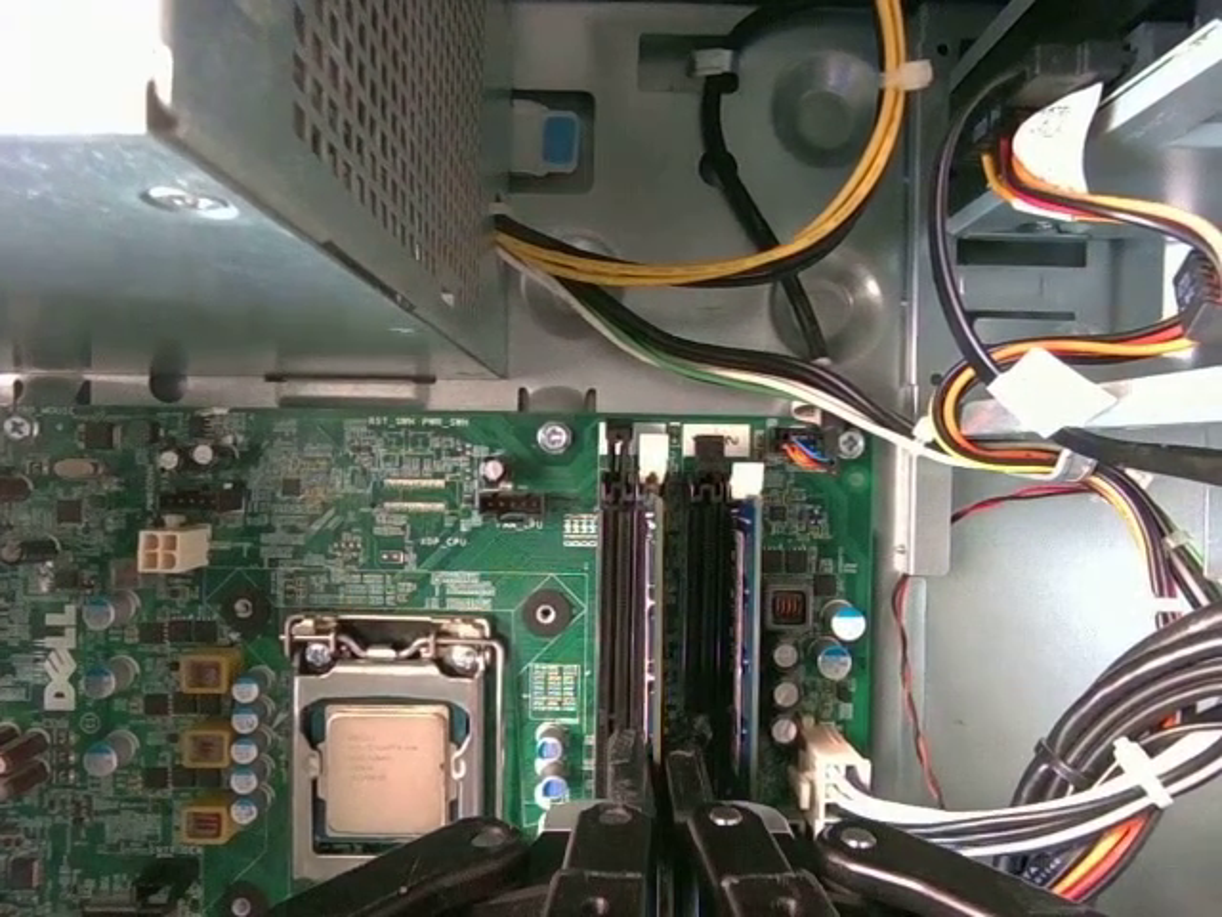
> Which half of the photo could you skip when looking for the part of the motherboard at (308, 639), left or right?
right
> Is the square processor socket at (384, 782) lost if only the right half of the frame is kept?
yes
